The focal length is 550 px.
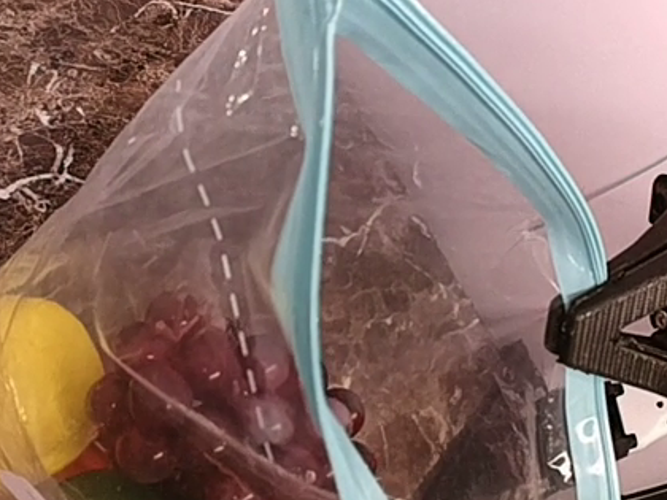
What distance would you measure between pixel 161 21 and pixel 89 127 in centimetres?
16.2

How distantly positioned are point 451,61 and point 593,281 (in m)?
0.073

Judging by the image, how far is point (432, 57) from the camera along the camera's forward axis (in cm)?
8.2

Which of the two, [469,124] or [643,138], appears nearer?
[469,124]

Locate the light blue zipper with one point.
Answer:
[305,281]

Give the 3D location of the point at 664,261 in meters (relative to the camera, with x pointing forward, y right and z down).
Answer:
(0.123, 0.086, 0.002)

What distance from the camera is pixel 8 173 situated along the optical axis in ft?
0.967

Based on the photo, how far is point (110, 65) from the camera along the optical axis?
0.392 metres

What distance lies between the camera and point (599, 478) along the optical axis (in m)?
0.134

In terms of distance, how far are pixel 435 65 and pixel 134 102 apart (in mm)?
364

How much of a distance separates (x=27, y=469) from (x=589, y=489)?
0.173 meters

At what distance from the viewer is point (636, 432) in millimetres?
381

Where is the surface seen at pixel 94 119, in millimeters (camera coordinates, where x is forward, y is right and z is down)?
(359, -172, -94)

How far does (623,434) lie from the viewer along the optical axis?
15.07 inches

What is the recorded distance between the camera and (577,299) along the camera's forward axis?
0.124 m

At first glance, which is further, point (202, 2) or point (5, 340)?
point (202, 2)

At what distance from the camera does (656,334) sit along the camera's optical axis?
0.157m

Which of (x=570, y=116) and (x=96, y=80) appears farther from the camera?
(x=570, y=116)
